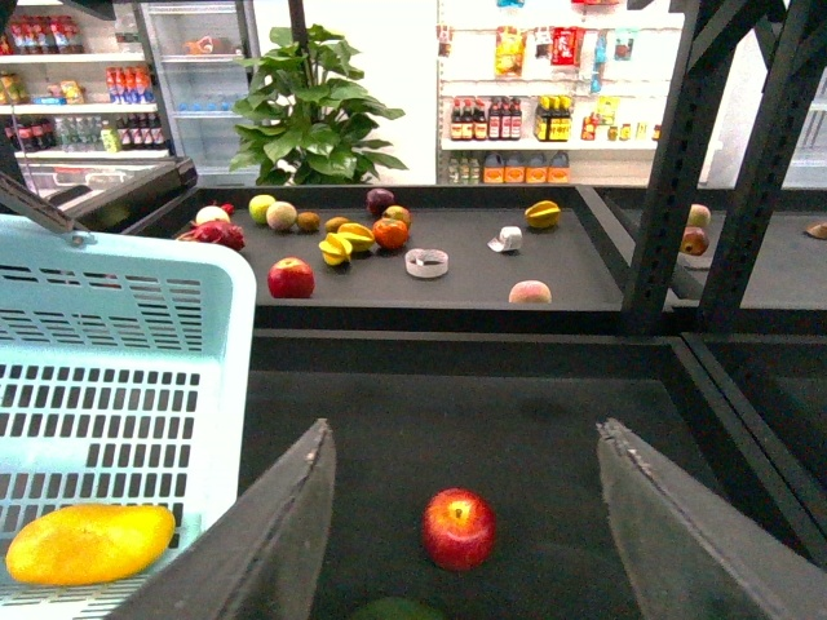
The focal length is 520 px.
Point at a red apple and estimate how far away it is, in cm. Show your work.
Position in the image: (459, 527)
Edges: (423, 529), (495, 529)
Apparent size = 495 - 423 = 72 px
Real size ~ 7.6 cm
Distance from the camera = focal length * real size / apparent size = 520 * 7.6 / 72 = 54.9 cm
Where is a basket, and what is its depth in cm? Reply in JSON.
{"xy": [118, 375], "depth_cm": 50.2}
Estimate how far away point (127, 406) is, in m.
0.49
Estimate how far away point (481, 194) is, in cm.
150.3
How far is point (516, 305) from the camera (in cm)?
89.6
